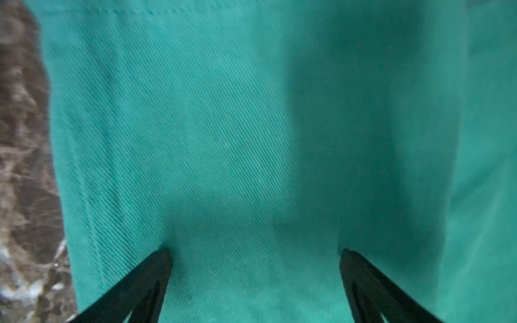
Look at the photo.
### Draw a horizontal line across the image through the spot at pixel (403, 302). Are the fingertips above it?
Yes.

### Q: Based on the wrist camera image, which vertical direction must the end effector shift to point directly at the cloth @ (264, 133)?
Nudge it up.

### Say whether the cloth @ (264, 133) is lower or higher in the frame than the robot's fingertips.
In the frame, the cloth @ (264, 133) appears higher than the robot's fingertips.

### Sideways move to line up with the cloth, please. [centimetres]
0.5 cm right, roughly.

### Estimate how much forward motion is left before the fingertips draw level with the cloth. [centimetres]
About 2.6 cm, forward only.

